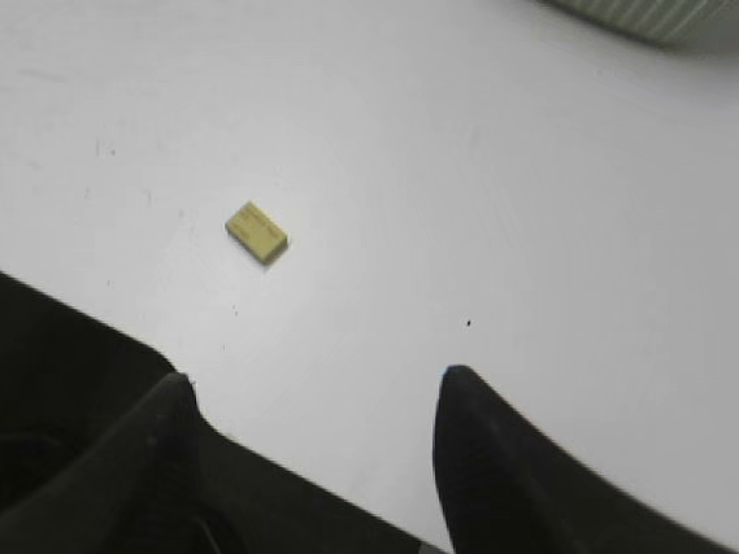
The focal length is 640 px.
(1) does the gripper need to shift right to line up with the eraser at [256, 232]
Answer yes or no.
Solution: no
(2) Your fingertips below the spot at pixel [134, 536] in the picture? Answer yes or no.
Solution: no
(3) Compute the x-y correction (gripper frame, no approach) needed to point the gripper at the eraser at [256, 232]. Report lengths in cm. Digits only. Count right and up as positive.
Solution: -3.2, -5.0
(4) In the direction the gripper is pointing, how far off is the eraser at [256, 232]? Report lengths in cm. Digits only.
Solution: 25.0
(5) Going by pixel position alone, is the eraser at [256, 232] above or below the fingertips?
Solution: above
